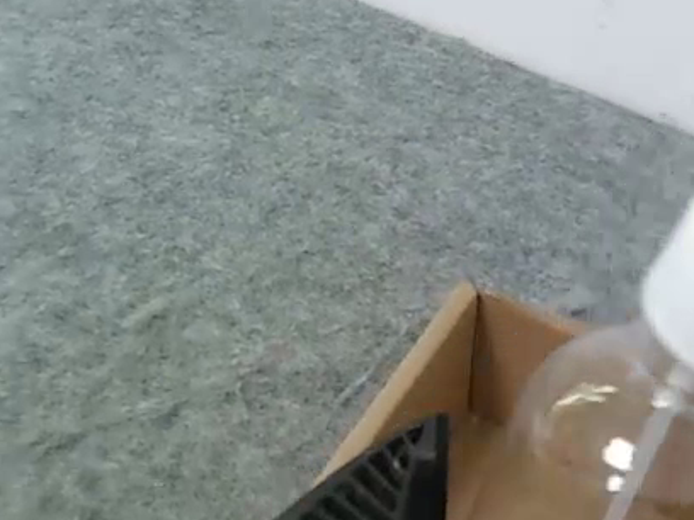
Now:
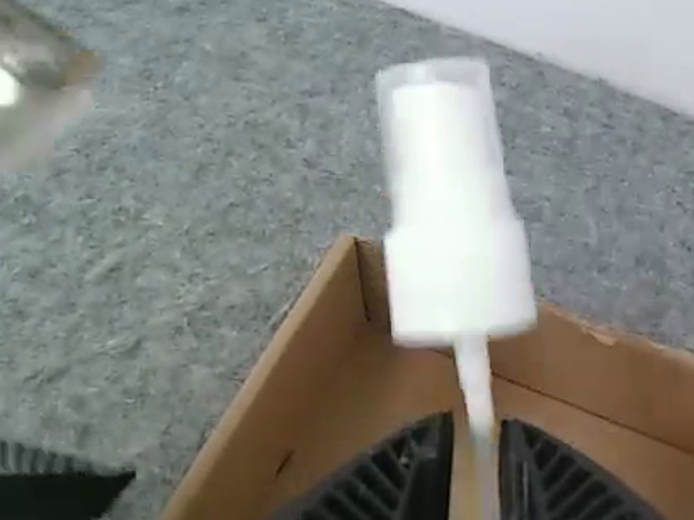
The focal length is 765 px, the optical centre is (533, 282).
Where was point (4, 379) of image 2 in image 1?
[2, 443]
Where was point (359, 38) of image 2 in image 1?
[461, 86]
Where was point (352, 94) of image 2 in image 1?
[451, 142]
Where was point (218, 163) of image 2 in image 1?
[294, 206]
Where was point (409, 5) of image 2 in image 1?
[515, 58]
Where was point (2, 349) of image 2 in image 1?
[7, 404]
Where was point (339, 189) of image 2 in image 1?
[432, 244]
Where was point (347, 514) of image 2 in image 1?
on the gripper
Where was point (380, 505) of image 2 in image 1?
on the gripper
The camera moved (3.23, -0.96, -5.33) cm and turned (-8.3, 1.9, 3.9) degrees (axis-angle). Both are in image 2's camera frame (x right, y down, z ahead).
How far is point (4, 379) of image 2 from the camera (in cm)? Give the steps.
In image 1: (2, 443)
Lens distortion: small
Without the rotation = (2, 443) rotated by (8.3, -1.9, -3.9) degrees = (-15, 369)
Disparity in x = -15 - 4 = -19 px
Pixels from centre = -15 - 533 = -548 px
Depth = (focal length * move right - pixels from centre * move ahead) / disparity = (765 * 3.23 - (-548) * (-5.33)) / (-19) = (2470.95 - 2920.84) / (-19) = -449.89 / (-19) = 23.7 cm
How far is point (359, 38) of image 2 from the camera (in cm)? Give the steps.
In image 1: (461, 86)
Lens distortion: small
Without the rotation = (461, 86) rotated by (8.3, -1.9, -3.9) degrees = (413, -32)
Disparity in y = -32 - 38 = -70 px
Pixels from centre = -32 - 282 = -314 px
Depth = (focal length * move down - pixels from centre * move ahead) / disparity = (765 * (-0.96) - (-314) * (-5.33)) / (-70) = (-734.4 - 1673.62) / (-70) = -2408.02 / (-70) = 34.4 cm
